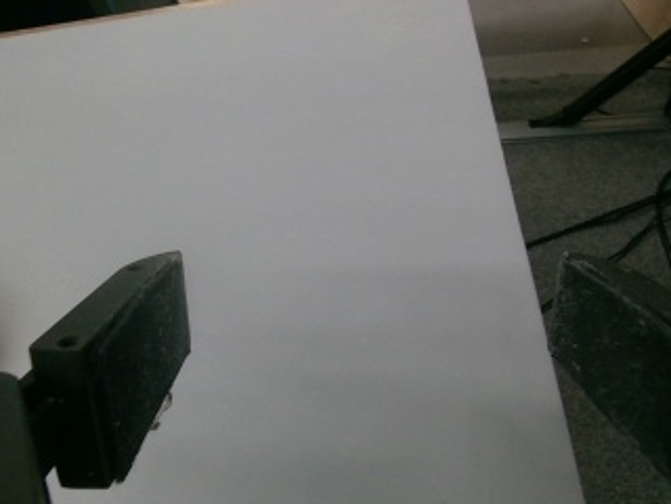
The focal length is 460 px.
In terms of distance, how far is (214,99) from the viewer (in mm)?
277

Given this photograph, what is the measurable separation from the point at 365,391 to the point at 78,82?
318 mm

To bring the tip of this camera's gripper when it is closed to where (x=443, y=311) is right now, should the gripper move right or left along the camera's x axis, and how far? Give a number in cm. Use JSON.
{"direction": "right", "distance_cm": 2.9}

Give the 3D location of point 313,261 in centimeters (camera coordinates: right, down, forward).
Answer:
(-0.9, 0.4, 17.8)

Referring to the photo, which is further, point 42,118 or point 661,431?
point 42,118

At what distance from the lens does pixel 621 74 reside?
1164mm

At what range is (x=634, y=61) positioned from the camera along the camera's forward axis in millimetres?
1137

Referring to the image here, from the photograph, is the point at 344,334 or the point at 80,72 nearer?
the point at 344,334

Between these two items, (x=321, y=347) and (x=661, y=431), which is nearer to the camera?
(x=661, y=431)

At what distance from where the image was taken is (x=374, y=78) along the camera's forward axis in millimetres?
264

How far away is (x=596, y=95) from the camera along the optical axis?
1.22m

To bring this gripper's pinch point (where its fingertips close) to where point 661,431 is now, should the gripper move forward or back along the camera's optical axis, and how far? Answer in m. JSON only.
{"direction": "back", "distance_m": 0.043}

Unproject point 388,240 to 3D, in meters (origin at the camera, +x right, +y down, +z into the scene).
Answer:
(0.021, -0.005, 0.180)

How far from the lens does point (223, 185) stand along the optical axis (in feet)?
0.70

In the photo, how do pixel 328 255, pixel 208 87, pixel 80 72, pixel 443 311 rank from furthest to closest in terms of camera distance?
1. pixel 80 72
2. pixel 208 87
3. pixel 328 255
4. pixel 443 311

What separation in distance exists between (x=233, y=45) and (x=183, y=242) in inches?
7.94

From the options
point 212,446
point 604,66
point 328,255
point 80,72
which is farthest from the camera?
point 604,66

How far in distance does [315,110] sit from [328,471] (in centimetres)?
18.5

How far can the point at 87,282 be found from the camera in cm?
18.2

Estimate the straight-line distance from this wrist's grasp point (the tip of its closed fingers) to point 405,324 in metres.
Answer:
0.05

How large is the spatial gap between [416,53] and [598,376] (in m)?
0.24

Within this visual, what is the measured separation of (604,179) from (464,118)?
1174 mm

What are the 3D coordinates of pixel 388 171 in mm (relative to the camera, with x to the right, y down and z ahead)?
(24, -37, 207)

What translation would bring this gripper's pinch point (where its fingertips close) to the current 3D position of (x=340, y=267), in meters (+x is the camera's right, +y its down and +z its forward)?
(-0.006, 0.000, 0.062)

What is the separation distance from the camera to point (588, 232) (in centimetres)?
110.5

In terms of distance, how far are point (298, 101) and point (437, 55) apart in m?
0.09

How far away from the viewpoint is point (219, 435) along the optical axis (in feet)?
0.45
